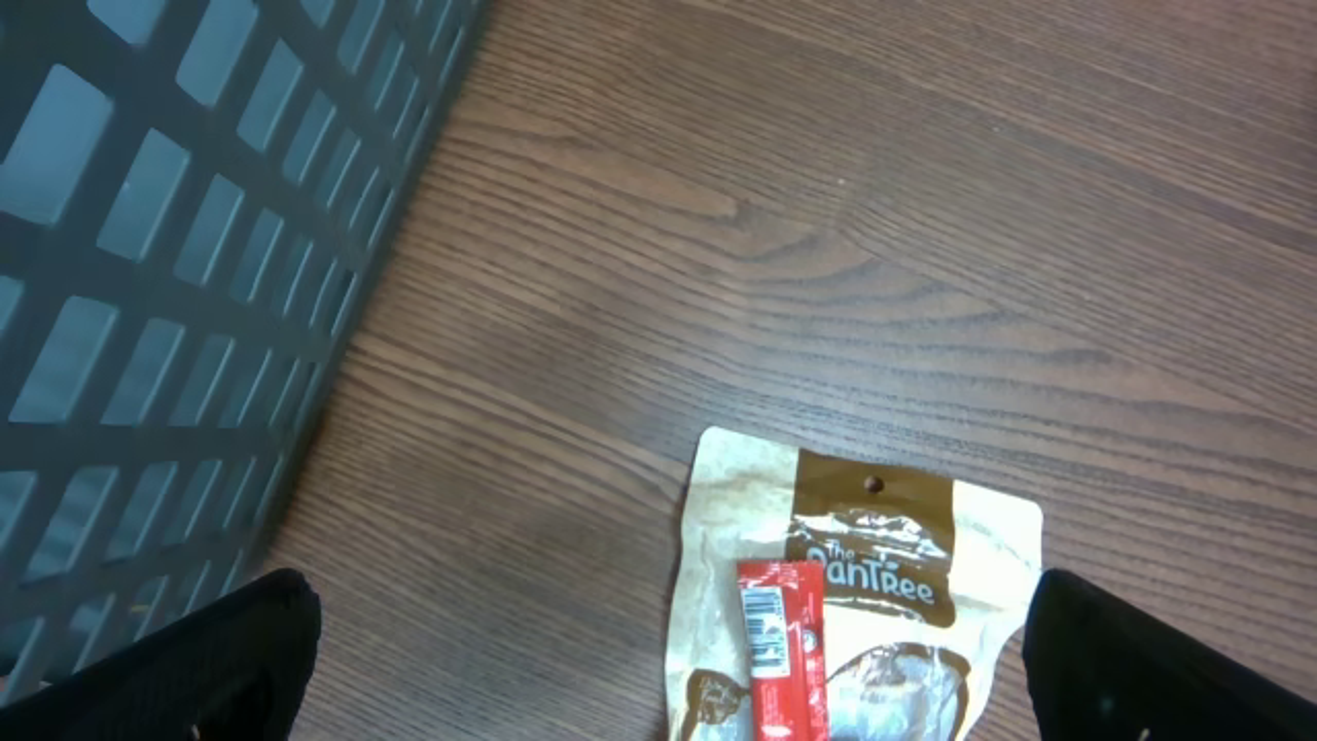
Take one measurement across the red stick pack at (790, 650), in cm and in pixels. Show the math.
Actual size ≈ 2.8 cm
Edges: (749, 652), (821, 650)
Size in the image = √((821 - 749)² + (652 - 650)²) = 72 px
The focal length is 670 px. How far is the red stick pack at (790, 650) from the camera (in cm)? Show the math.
Depth = focal length × actual size / size in the image = 670 × 2.8 / 72 = 26.1 cm
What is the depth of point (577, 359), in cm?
29.9
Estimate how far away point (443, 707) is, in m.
0.281
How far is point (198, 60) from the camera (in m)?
0.143
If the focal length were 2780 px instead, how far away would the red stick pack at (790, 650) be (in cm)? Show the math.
Depth = focal length × actual size / size in the image = 2780 × 2.8 / 72 = 108.1 cm
